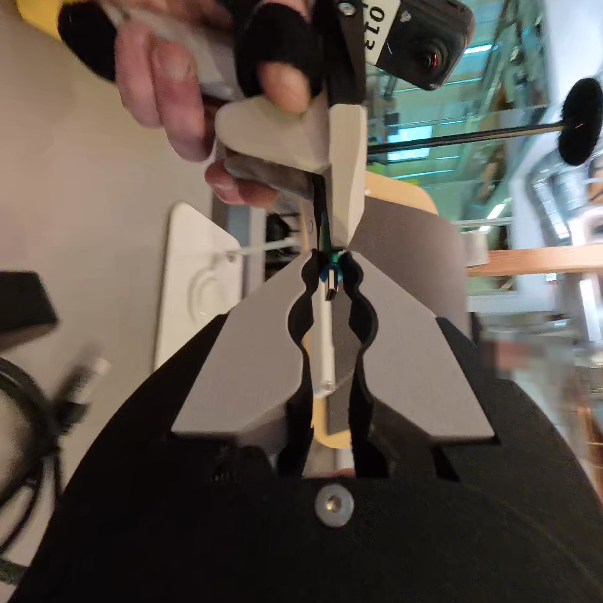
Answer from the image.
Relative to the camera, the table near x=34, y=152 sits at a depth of 0.25 m.
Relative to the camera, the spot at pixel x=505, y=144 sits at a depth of 3.71 m.
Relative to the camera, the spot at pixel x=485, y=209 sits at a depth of 4.49 m.
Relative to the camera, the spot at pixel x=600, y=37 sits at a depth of 2.39 m.
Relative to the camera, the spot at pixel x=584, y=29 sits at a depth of 2.44 m.
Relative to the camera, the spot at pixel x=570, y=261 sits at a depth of 2.25 m.
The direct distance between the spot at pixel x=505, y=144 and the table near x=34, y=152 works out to 4.84 m.
